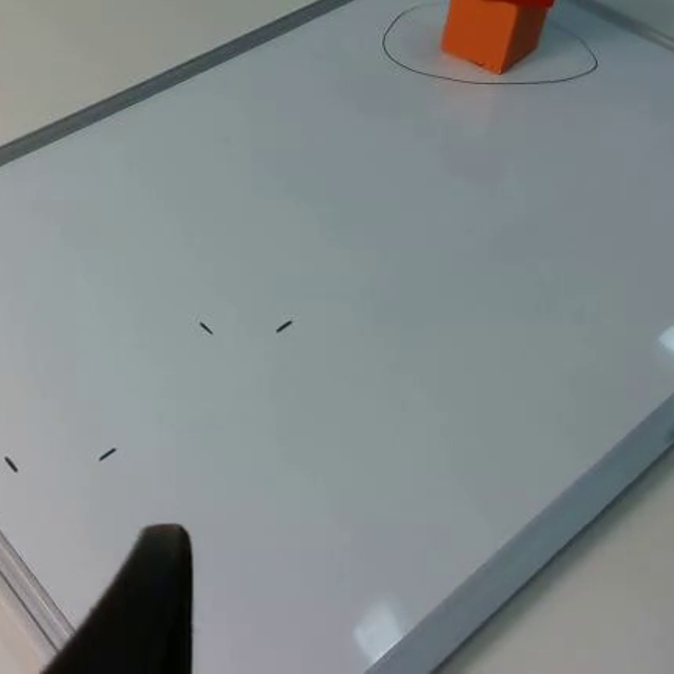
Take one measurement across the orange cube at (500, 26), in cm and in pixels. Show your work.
True size ~ 7.0 cm
Edges: (449, 6), (538, 42)
Apparent size = sqrt((538 - 449)**2 + (42 - 6)**2) = 96 px
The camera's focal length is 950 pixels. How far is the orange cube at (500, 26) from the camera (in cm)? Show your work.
Distance = focal length * true size / apparent size = 950 * 7.0 / 96 = 69.3 cm
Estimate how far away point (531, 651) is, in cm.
39.5
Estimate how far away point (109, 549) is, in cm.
42.2
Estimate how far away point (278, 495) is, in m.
0.440
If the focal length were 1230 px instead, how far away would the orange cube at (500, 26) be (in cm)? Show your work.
Distance = focal length * true size / apparent size = 1230 * 7.0 / 96 = 89.7 cm
